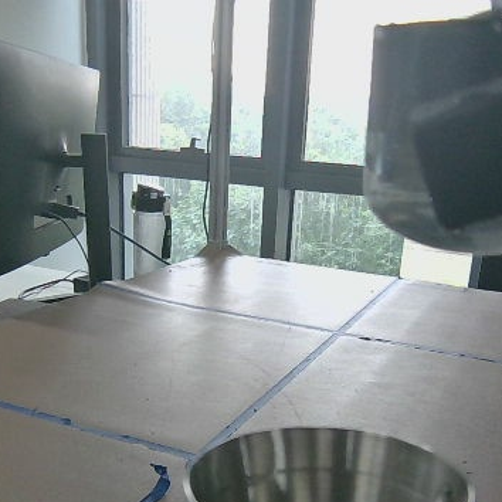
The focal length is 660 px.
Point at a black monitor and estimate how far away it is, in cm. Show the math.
Position in the image: (33, 99)
Opposite edges: (37, 256), (40, 53)
Size in pixels = √((40 − 37)² + (256 − 53)²) = 203 px
Actual size ≈ 31.1 cm
Distance = focal length × actual size ÷ size in pixels = 660 × 31.1 ÷ 203 = 101.1 cm
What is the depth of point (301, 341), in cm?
86.3
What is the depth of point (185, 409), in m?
0.643
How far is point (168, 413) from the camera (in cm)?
63.4
